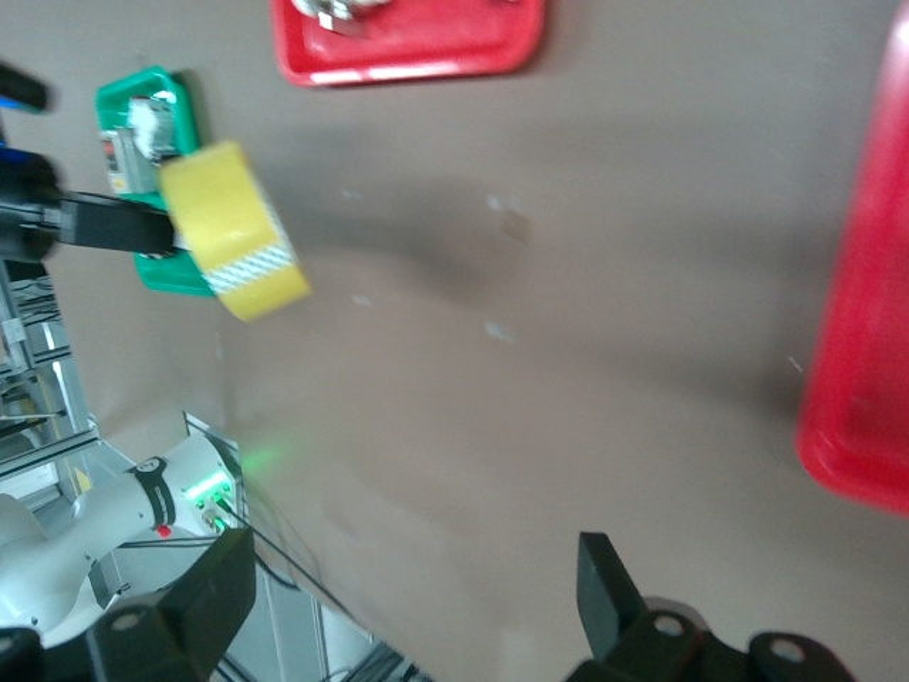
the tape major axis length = 0.10 metres
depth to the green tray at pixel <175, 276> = 0.95 metres
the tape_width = 0.05 metres
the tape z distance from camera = 0.29 metres
